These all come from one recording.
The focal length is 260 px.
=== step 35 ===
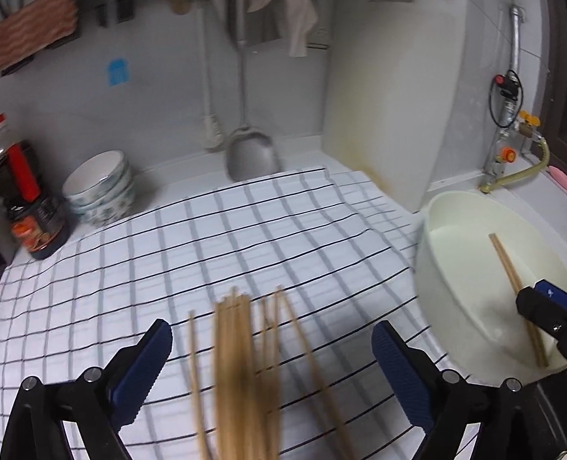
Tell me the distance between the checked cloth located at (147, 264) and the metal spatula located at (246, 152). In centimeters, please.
Around 23.7 cm.
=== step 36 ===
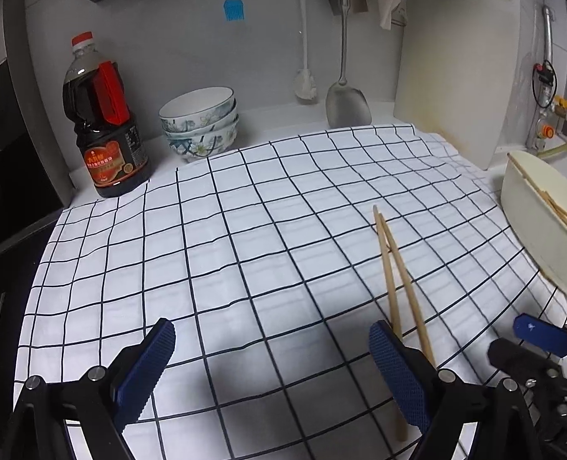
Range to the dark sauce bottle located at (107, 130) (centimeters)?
The depth is 27.2 cm.
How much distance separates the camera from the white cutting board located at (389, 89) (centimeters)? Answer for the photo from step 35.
Close to 35.8 cm.
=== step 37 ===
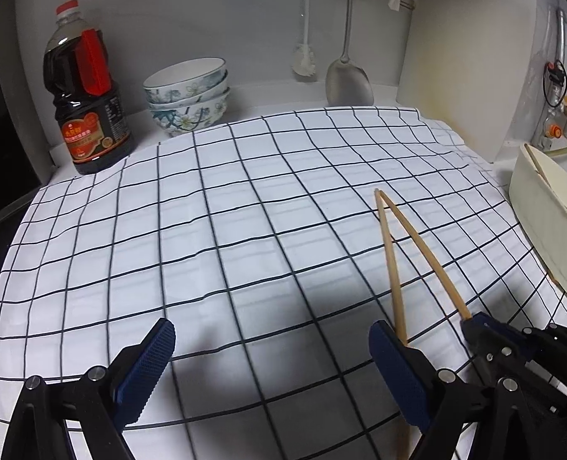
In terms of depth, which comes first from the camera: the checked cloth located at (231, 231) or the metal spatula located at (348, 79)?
The checked cloth, it seems.
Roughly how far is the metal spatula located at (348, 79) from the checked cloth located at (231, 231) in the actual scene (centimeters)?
The distance is about 33.0 cm.
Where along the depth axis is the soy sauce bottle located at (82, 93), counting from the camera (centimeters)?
The soy sauce bottle located at (82, 93) sits about 21.5 cm away.
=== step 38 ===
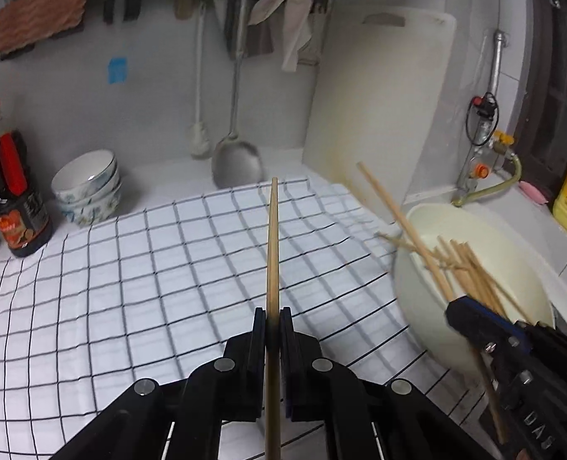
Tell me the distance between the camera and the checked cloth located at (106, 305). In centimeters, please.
It's roughly 23.6 cm from the lens.
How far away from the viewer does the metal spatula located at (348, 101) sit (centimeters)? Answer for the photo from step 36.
40.7 cm, roughly.
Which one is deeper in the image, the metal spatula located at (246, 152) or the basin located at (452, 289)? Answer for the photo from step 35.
The metal spatula lies farther out.
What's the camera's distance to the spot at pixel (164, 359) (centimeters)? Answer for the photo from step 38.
That's 20.6 cm.
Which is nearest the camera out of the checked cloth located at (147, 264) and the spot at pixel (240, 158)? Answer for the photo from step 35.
It's the checked cloth located at (147, 264).
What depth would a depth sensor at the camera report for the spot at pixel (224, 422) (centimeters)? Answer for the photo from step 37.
Roughly 10.8 cm.
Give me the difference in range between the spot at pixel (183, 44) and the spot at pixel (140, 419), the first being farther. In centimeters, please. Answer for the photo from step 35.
I'd say 16.7 cm.
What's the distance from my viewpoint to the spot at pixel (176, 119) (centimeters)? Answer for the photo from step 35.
40.6 cm or so.
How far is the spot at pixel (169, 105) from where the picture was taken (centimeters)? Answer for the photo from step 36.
Looks like 34.3 cm.
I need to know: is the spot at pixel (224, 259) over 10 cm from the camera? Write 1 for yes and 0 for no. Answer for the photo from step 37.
1
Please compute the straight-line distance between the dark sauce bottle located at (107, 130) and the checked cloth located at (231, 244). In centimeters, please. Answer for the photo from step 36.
They're about 24.3 cm apart.
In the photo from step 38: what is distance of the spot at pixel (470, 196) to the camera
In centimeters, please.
Estimated at 54.2 cm.
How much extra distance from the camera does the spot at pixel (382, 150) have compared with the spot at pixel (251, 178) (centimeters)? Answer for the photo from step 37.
That's about 5.9 cm.
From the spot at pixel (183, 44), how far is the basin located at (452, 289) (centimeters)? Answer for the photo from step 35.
Straight line: 50.0 cm.
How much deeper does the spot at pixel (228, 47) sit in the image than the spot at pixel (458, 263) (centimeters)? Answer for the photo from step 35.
The spot at pixel (228, 47) sits 6.9 cm further back.
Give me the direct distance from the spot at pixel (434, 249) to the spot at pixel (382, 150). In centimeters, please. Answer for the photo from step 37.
17.3 cm or so.
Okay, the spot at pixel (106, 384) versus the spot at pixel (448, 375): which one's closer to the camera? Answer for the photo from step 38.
The spot at pixel (106, 384) is closer to the camera.
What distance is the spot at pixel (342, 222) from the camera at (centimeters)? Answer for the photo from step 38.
It's roughly 42.7 cm from the lens.
